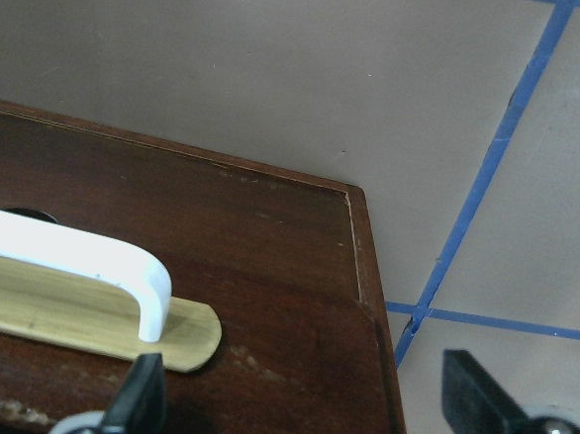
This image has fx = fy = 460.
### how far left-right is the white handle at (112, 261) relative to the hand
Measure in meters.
left 0.059 m

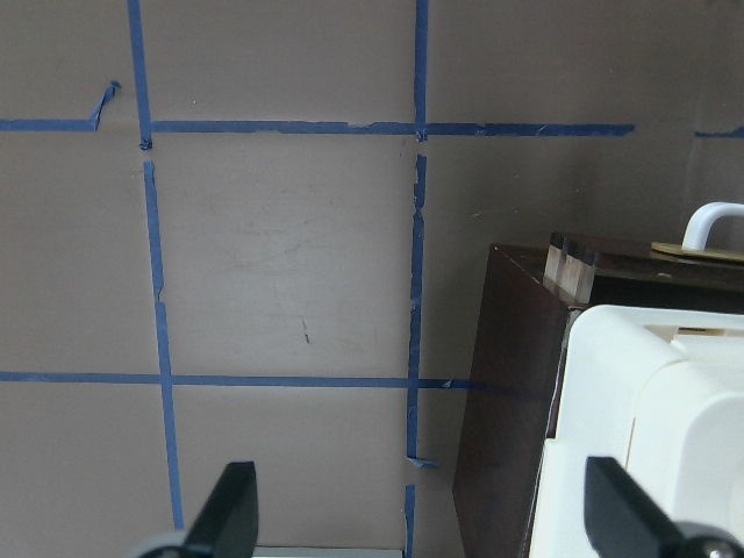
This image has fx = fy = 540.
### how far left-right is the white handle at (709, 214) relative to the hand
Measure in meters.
right 0.210 m

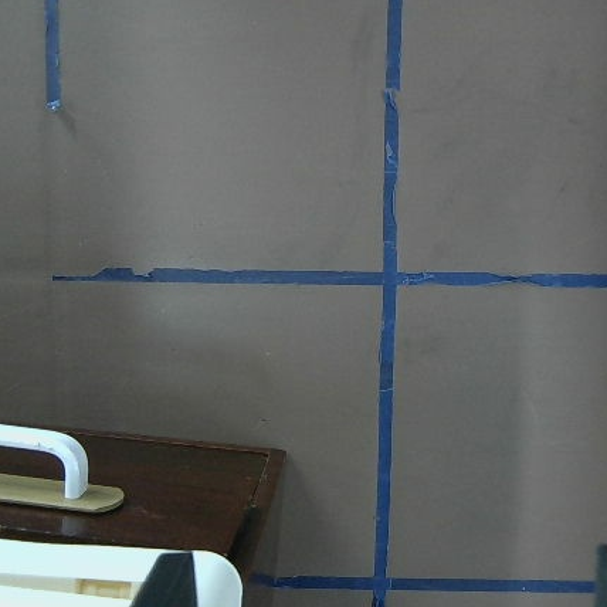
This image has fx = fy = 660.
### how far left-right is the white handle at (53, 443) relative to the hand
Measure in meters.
left 0.158 m

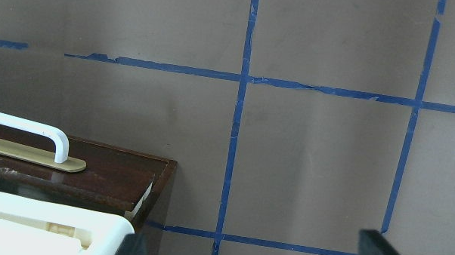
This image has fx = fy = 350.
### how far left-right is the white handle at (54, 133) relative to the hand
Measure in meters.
left 0.175 m

